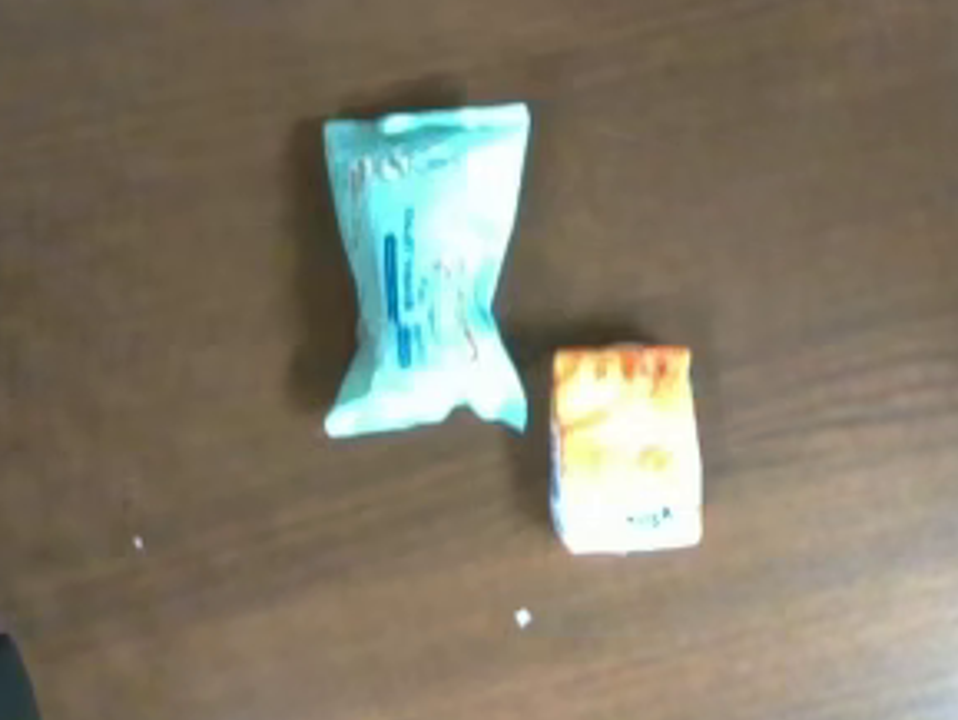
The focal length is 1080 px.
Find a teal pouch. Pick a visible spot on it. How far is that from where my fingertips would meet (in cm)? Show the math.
Where the fingertips would meet: at (568, 688), depth ≈ 9.5 cm
Teal pouch: at (422, 167), depth ≈ 39.5 cm
Forward = object depth - fingertip depth = 39.5 - 9.5 = 30.0 cm
Right of the fingertips ≈ -5.6 cm
Down from the fingertips ≈ -8.5 cm
Straight-line distance = sqrt(forward^2 + right^2 + down^2) = sqrt(30.0^2 + (-5.6)^2 + (-8.5)^2) = 31.7 cm
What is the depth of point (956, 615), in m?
0.434
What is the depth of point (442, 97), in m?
0.438
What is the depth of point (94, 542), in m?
0.415
